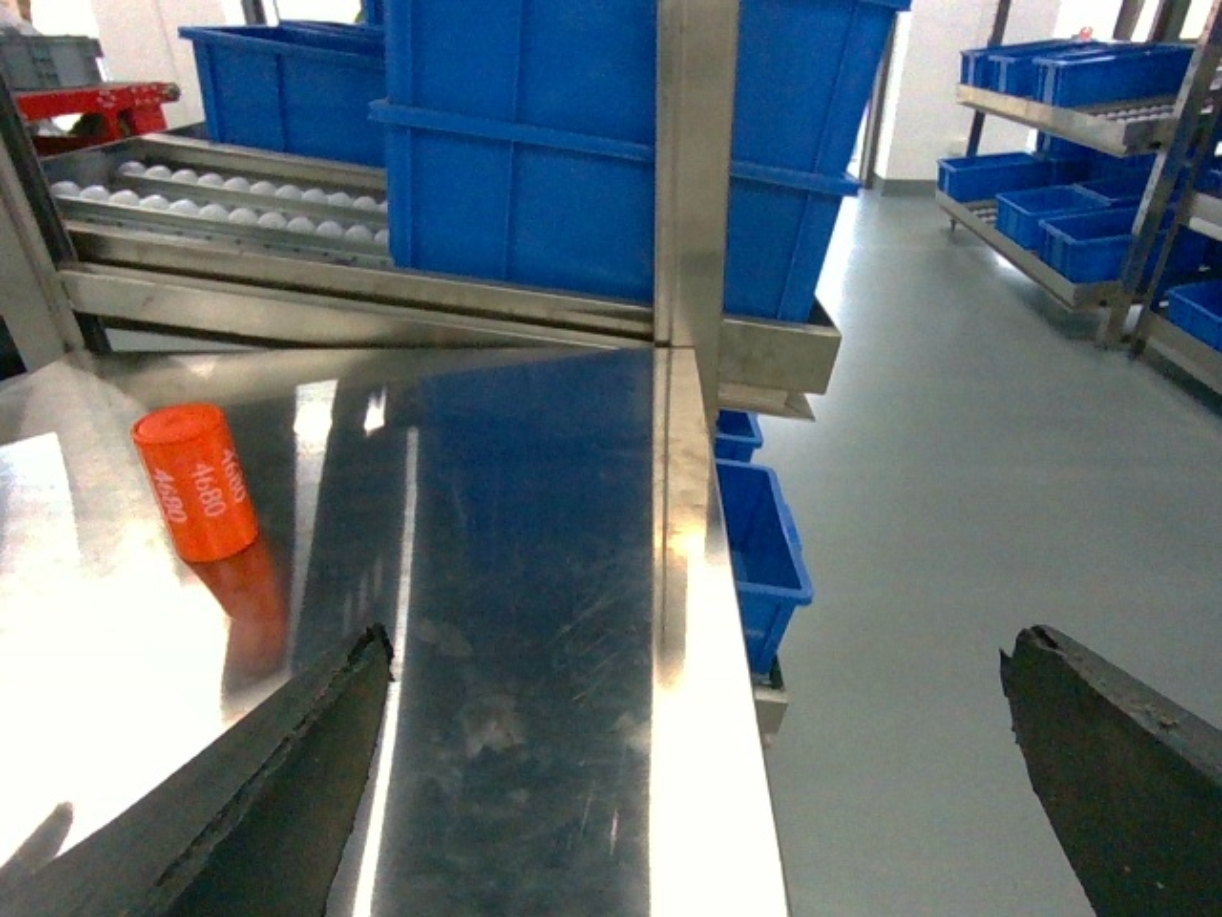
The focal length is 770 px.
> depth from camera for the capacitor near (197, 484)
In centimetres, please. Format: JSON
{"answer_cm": 42.2}
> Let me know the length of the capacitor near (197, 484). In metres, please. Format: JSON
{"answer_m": 0.092}
